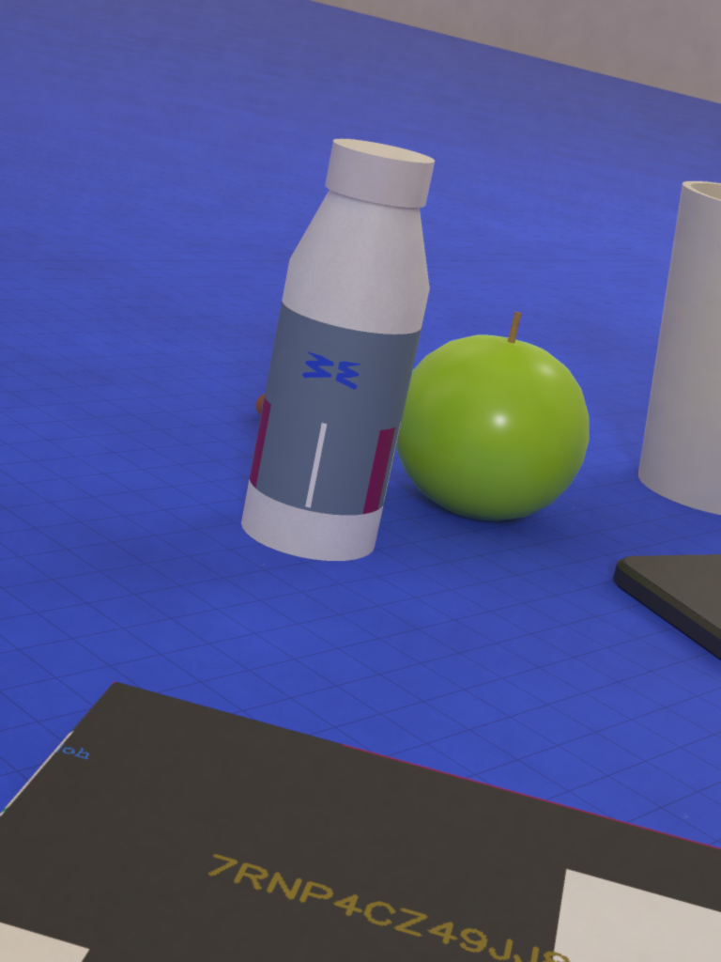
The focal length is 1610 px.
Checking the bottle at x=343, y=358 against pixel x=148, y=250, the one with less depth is the bottle at x=343, y=358.
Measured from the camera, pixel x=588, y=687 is 44 cm away.
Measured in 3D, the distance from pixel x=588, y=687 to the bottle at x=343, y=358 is 12 cm.
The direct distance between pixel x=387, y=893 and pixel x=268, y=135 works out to 118 cm.
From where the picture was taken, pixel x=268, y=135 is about 139 cm away.
